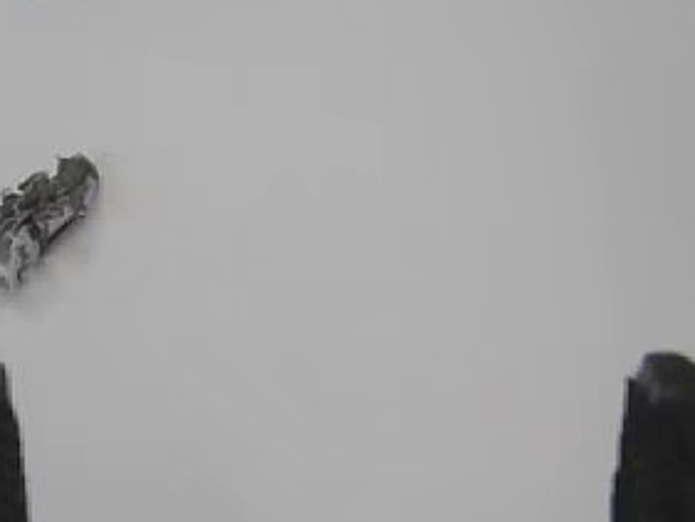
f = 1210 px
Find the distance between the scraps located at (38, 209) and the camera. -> approx. 38.6 cm
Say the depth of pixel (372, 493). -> approx. 35.4 cm
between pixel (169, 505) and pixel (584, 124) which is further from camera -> pixel (584, 124)
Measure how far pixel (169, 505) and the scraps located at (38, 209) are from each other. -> approx. 10.4 cm
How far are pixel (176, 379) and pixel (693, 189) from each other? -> approx. 18.0 cm
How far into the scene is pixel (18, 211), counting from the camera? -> approx. 38.4 cm
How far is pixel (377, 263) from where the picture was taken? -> approx. 39.3 cm
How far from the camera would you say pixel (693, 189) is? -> approx. 40.5 cm
